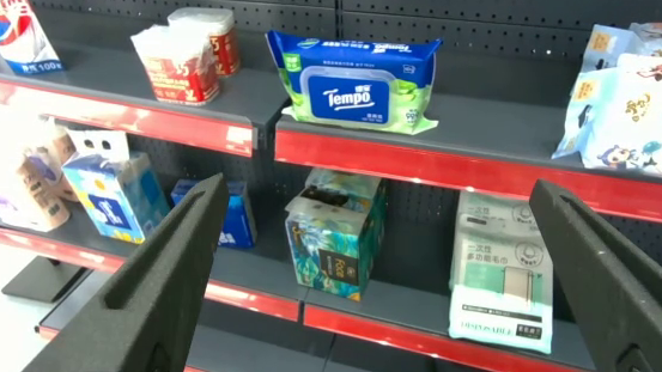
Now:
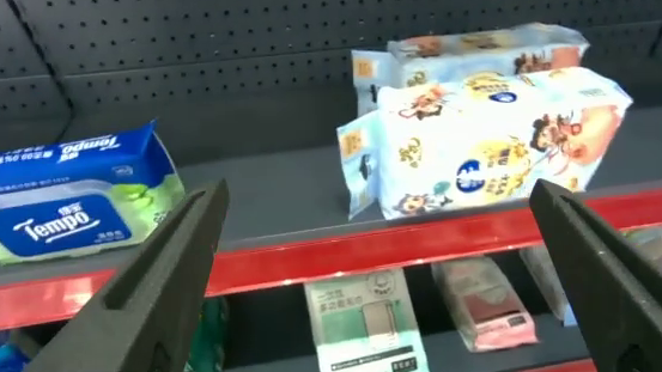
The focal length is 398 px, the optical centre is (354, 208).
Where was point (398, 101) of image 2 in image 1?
[636, 65]
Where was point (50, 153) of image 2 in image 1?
[367, 46]
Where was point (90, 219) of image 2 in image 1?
[369, 100]
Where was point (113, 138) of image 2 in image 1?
[406, 46]
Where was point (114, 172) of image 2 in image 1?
[402, 69]
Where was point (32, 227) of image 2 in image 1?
[334, 96]
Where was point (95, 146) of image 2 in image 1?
[395, 48]
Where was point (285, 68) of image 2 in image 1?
[513, 38]
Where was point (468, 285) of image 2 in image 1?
hidden
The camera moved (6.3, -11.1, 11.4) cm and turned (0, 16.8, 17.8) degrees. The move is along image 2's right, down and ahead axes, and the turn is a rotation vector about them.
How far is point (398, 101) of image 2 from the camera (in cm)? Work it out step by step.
Match in image 1: (636, 65)
Lens distortion: small
Without the rotation = (636, 65) rotated by (0, -16.8, -17.8) degrees = (442, 30)
Disparity in y = 30 - 101 = -71 px
Pixels from centre = 30 - 208 = -178 px
Depth = (focal length · move down - pixels from centre · move ahead) / disparity = (398 · (-11.1) - (-178) · 11.4) / (-71) = (-4417.8 - (-2029.2)) / (-71) = -2388.6 / (-71) = 33.6 cm
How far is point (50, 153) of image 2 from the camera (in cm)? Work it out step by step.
Match in image 1: (367, 46)
Lens distortion: small
Without the rotation = (367, 46) rotated by (0, -16.8, -17.8) degrees = (196, 60)
Disparity in x = 196 - 50 = 146 px
Pixels from centre = 196 - 354 = -158 px
Depth = (focal length · move right - pixels from centre · move ahead) / disparity = (398 · 6.3 - (-158) · 11.4) / 146 = (2507.4 - (-1801.2)) / 146 = 4308.6 / 146 = 29.5 cm
